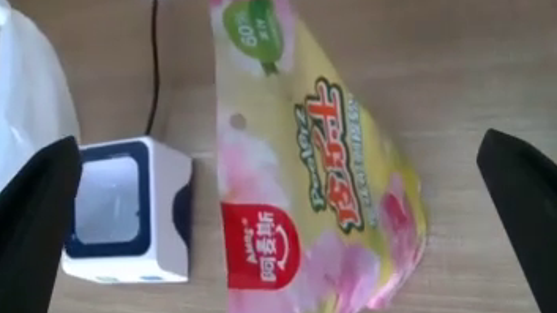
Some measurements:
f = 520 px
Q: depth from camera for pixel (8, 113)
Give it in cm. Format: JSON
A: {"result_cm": 41.0}
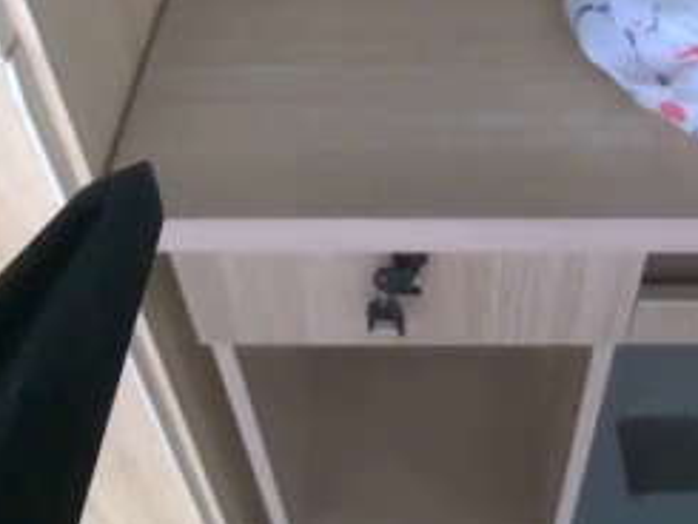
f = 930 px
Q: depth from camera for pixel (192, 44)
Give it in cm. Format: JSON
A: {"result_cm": 62.9}
